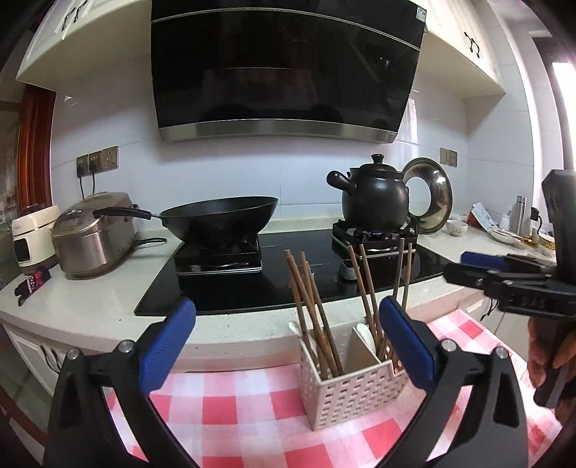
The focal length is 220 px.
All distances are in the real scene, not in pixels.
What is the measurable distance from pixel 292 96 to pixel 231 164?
34.1cm

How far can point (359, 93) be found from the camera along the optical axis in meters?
0.632

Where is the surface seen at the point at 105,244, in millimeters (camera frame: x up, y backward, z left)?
(-20, -474, 515)

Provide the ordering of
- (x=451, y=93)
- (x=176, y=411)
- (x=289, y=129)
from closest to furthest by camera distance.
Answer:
(x=176, y=411)
(x=289, y=129)
(x=451, y=93)

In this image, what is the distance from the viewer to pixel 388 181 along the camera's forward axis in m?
0.553

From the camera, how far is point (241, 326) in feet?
1.101

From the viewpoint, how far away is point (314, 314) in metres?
0.223

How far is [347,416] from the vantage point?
228 millimetres

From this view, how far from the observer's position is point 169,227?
1.511ft

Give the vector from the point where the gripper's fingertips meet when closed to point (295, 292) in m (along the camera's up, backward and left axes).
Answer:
(-0.023, -0.097, -0.008)

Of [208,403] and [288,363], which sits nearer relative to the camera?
[208,403]

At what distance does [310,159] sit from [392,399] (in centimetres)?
82.5

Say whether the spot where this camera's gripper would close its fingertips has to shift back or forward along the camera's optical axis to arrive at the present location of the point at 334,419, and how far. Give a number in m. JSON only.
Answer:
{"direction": "forward", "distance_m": 0.091}

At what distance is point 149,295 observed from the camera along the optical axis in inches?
15.65

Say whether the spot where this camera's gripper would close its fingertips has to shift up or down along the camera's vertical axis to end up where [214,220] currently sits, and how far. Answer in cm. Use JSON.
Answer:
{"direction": "up", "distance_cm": 6.9}

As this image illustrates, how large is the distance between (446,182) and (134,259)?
1112mm

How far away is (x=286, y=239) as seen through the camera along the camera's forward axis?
747 millimetres

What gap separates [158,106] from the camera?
0.536 meters

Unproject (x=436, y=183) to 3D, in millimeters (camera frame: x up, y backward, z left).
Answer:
(200, -678, -560)

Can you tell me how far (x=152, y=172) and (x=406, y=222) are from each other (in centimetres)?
105.2

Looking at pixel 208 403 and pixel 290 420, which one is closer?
pixel 290 420

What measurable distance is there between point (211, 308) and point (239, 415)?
19.9 cm

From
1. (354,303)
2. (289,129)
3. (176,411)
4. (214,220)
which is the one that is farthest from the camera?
(289,129)

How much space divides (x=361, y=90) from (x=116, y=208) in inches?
33.31

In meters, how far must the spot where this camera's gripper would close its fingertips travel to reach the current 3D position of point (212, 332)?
0.250

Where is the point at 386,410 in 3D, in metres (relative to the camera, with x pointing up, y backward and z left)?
(-0.271, -0.242, -0.154)

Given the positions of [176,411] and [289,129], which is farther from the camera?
[289,129]
